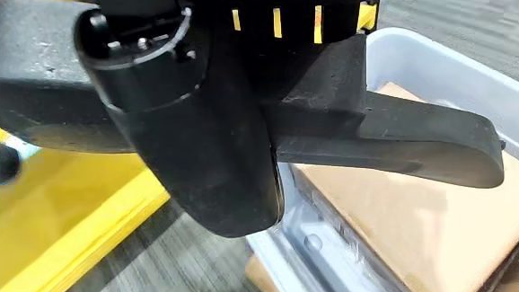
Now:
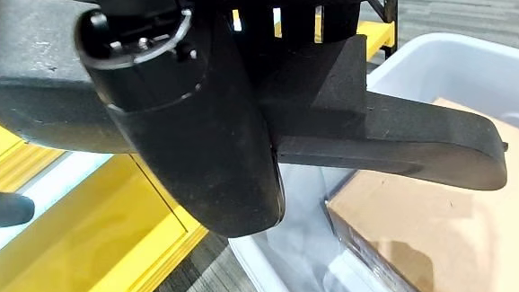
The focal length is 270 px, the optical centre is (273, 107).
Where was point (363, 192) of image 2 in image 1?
hidden
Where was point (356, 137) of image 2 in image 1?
on the gripper
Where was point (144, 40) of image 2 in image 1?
on the gripper
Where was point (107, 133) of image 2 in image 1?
on the gripper
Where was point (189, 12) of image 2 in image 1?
on the gripper
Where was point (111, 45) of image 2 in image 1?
on the gripper
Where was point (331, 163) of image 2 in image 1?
on the gripper
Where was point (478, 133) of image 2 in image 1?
on the gripper
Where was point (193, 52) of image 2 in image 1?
on the gripper
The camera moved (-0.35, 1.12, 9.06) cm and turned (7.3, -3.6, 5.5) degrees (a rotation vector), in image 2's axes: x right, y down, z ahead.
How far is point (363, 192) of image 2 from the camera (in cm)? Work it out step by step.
Same point in image 1: hidden, so can't triangulate
Depth by eye ≈ 37.6 cm
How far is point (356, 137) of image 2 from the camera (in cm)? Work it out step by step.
Same point in image 1: it moves with the camera, so can't triangulate
Depth by eye ≈ 7.9 cm
